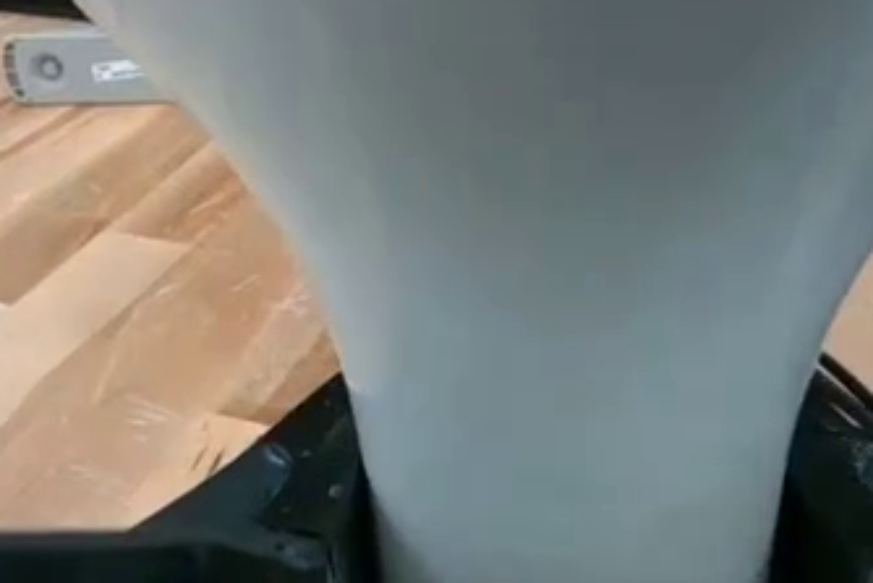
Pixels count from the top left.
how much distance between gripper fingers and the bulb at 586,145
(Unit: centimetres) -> 6.3 cm
